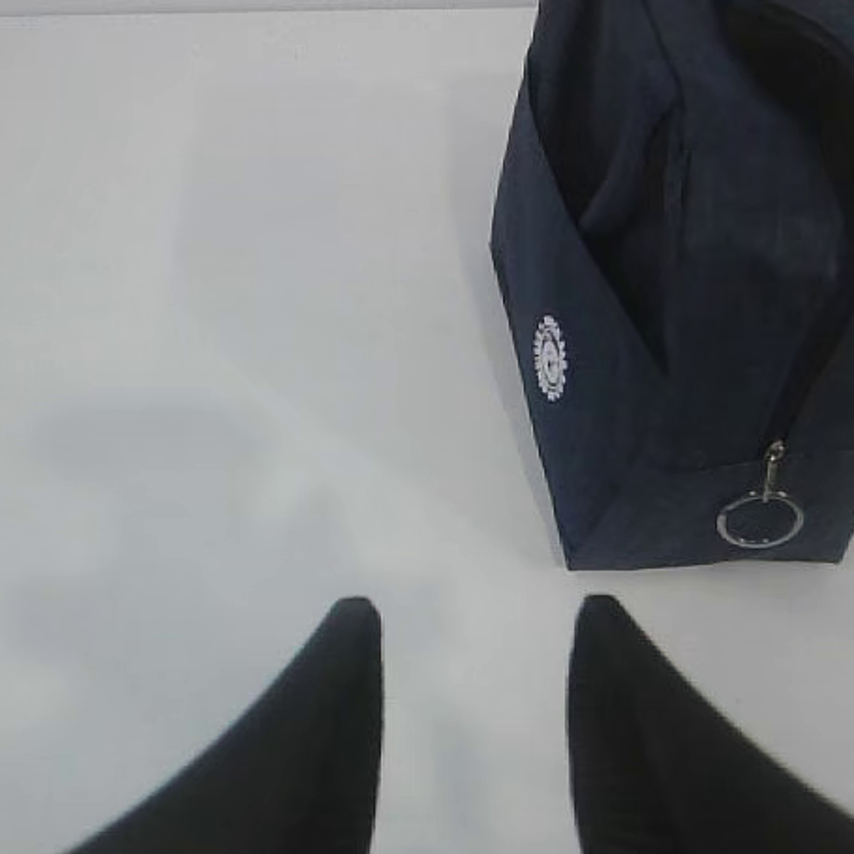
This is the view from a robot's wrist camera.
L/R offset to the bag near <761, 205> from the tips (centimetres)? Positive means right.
8.1
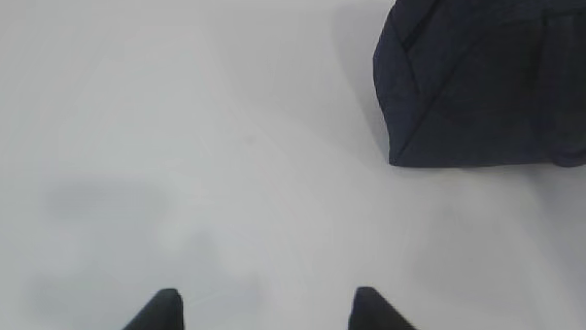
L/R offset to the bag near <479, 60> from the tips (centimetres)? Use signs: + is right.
12.3
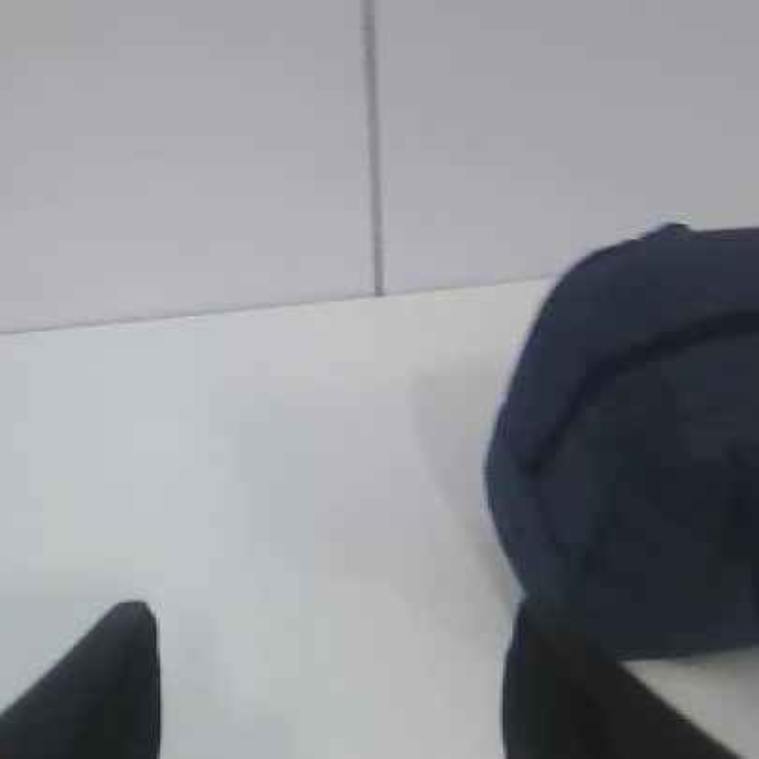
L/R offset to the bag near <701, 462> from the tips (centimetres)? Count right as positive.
12.4
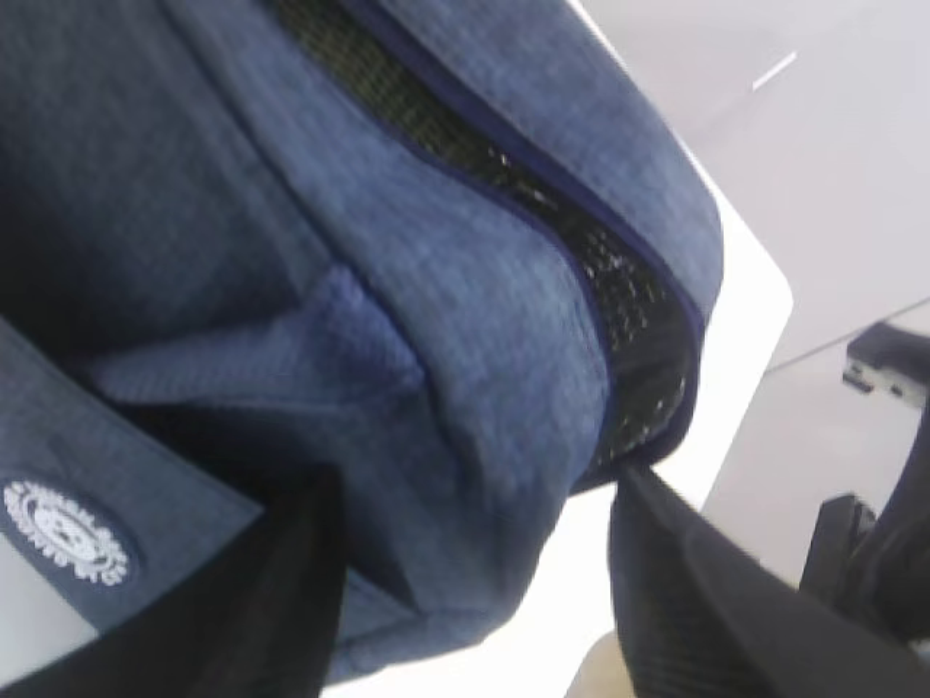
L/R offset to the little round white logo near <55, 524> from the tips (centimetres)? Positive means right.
-8.2
